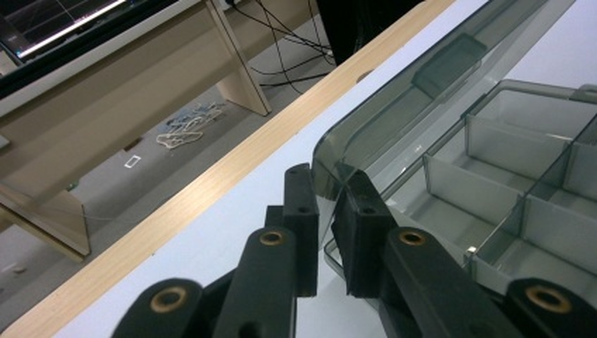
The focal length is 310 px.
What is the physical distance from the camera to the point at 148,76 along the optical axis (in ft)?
4.431

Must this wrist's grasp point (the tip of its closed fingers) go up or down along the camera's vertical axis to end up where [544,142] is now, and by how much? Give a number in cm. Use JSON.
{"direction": "up", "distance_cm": 2.2}

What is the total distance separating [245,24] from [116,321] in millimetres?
1477

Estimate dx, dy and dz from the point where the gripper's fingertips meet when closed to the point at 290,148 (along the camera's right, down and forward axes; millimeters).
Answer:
(-18, -29, 230)

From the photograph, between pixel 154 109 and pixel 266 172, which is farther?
pixel 154 109

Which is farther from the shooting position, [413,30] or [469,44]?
[413,30]

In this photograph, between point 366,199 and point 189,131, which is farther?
point 189,131

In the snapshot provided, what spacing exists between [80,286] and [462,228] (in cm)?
39.0

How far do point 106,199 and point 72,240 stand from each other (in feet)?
1.365

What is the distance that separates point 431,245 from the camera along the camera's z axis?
66 mm

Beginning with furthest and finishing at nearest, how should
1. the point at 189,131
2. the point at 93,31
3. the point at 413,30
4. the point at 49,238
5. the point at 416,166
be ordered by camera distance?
the point at 189,131 → the point at 49,238 → the point at 93,31 → the point at 413,30 → the point at 416,166

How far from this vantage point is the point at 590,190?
18.2cm

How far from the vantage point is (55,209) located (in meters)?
1.445

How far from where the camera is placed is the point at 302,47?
2208 millimetres

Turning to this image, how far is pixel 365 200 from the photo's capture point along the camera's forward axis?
0.081 meters

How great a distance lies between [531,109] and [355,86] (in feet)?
0.647

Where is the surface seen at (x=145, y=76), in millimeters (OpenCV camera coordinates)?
(-671, -406, 1343)

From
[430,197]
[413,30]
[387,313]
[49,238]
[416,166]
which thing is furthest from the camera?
[49,238]

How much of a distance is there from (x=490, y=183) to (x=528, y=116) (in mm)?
99

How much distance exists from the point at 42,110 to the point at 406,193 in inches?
56.80

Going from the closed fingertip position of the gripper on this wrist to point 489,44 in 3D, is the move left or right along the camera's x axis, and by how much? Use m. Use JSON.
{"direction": "right", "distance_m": 0.053}

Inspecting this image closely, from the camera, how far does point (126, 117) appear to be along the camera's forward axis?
53.65 inches

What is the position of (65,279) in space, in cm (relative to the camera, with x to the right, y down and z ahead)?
(-103.5, 49.7, 135.0)

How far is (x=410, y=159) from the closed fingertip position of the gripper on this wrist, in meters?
0.117

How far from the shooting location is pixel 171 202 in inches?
15.40

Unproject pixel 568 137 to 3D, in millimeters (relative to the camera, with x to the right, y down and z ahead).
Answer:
(196, -22, 218)

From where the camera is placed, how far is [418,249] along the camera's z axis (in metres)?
0.065
